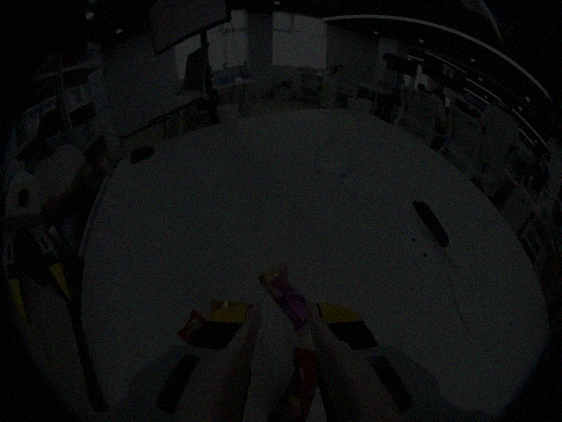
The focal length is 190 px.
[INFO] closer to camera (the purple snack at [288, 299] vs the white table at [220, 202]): the purple snack
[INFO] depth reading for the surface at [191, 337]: 15.6 centimeters
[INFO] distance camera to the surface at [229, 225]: 28.6 centimeters
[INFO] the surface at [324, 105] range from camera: 342.4 centimeters
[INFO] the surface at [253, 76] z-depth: 355.6 centimeters
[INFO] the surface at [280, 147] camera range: 46.5 centimeters
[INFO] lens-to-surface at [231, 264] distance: 23.9 centimeters
